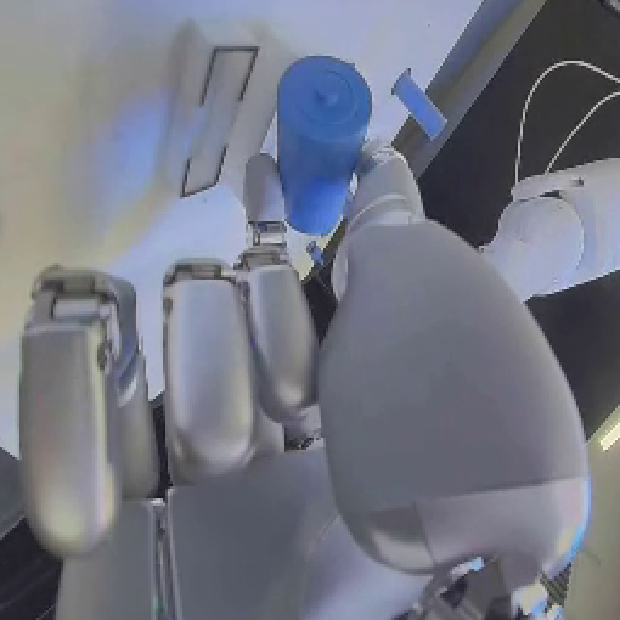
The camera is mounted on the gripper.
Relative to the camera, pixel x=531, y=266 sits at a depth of 12 inches.
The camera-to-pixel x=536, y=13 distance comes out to 16 inches.
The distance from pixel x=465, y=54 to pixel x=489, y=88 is 13 inches.
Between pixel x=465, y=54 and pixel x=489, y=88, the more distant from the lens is pixel x=489, y=88.
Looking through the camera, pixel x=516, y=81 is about 20 inches away.
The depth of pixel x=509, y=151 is 22 inches.
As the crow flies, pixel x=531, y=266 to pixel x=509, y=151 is 15 inches.
